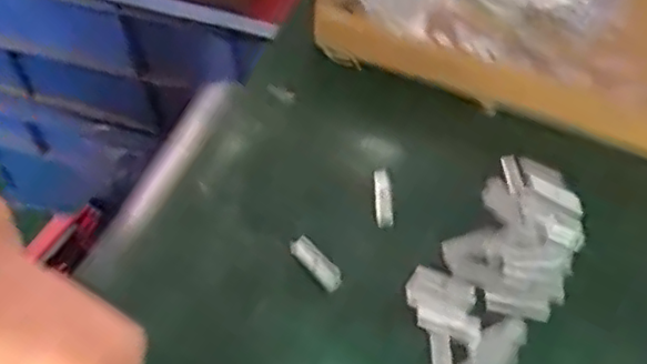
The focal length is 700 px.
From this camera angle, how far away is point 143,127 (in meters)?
0.884

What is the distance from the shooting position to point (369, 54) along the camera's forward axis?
1.434 feet

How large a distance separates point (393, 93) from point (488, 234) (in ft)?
0.410

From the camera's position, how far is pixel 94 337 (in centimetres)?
22.9

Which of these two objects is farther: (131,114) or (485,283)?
(131,114)

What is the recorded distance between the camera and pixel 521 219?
0.361m

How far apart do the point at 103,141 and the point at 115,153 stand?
0.82 inches

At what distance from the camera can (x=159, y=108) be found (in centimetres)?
84.3

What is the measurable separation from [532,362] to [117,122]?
694 millimetres

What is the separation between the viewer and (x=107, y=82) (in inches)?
33.17

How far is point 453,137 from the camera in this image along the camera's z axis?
1.388 feet

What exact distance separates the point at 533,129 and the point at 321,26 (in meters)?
0.146

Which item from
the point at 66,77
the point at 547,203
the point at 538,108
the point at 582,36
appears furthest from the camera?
the point at 66,77

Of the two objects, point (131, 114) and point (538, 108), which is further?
point (131, 114)

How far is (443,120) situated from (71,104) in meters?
0.599

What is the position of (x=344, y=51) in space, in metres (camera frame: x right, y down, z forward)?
(0.014, -0.082, 0.444)

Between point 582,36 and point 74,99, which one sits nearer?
point 582,36

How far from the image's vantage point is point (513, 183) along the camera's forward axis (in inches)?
14.82

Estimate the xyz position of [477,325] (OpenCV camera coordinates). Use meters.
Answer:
(0.072, 0.067, 0.323)

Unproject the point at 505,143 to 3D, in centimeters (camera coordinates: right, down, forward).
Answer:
(11.0, -2.3, 41.6)

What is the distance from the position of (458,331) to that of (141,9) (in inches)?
19.65

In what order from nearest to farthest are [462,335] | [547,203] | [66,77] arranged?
[462,335] < [547,203] < [66,77]

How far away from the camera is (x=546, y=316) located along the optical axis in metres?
0.329
